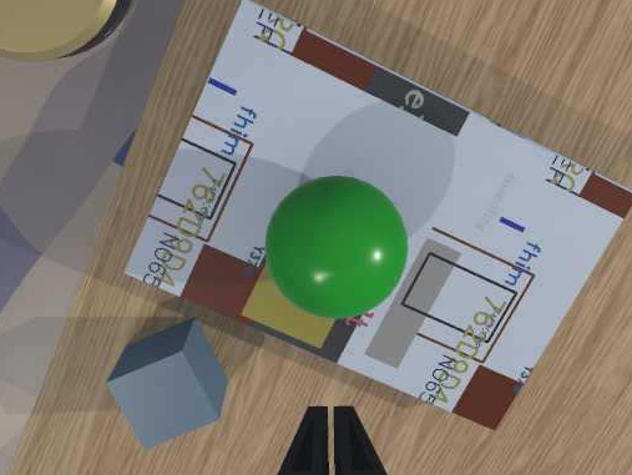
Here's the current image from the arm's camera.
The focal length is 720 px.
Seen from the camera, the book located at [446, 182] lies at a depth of 0.33 metres.
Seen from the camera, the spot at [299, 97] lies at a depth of 0.32 metres.
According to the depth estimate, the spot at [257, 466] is 0.41 metres from the camera.
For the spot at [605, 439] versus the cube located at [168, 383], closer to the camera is the cube located at [168, 383].
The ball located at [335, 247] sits 0.28 metres from the camera.
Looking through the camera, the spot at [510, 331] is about 0.36 metres away.
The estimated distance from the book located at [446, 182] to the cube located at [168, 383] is 0.16 metres.
